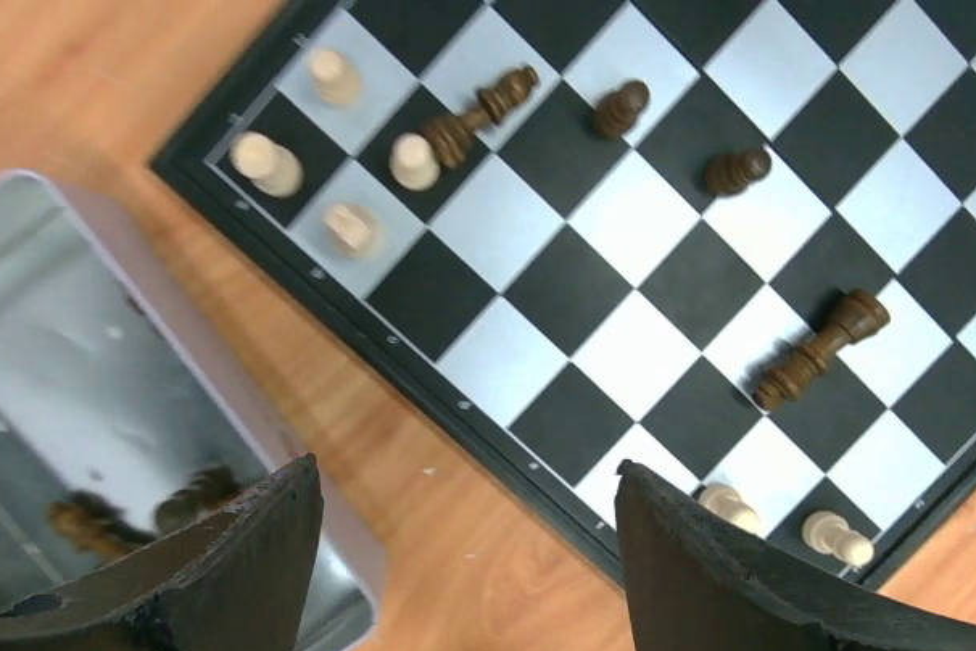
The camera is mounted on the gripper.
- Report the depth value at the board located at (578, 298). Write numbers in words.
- twenty-six centimetres
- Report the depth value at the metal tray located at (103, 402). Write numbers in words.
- twenty-seven centimetres
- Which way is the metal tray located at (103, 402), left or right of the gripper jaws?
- left
